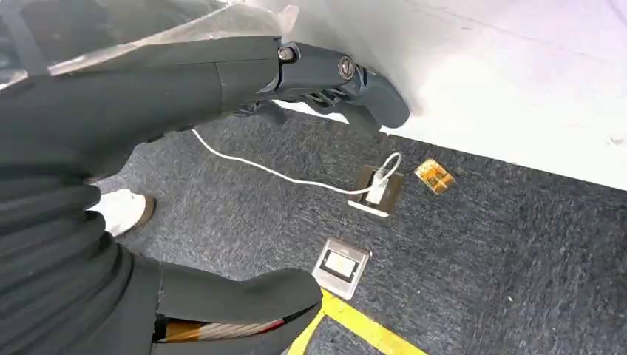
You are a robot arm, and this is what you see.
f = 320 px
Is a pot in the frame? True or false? false
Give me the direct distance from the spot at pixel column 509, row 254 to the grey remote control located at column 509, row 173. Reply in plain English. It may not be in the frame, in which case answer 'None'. None
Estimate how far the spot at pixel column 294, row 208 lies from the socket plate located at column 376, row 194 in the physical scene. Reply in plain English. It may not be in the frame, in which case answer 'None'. It's about 19.2 cm.
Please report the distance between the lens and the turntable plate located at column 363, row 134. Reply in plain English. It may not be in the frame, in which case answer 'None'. None
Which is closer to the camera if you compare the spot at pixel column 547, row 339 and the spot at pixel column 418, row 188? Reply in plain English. The spot at pixel column 547, row 339 is closer.
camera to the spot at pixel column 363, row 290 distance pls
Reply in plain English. Its depth is about 58.6 cm.
